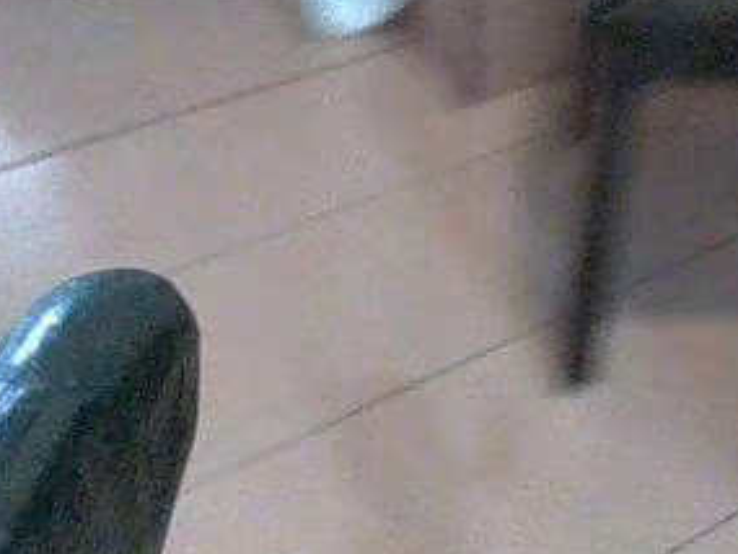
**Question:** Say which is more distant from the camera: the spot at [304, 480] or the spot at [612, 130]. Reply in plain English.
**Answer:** That would be the spot at [304, 480].

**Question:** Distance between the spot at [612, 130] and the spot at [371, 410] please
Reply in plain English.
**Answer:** Around 14.2 inches, point to point.

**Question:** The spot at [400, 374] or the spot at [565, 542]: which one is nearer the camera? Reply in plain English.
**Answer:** The spot at [565, 542] is the nearer one.

